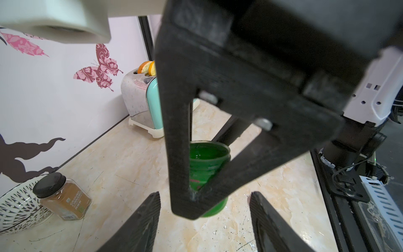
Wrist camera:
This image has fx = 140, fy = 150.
Query: What's the approach distance from the fingertips to the brown spice jar @ (x=65, y=196)? [centimetres]
Result: 12.2 cm
Query: How far sideways must you move the gripper to be aligned with the brown spice jar @ (x=65, y=196)? [centimetres]
Result: left by 27.1 cm
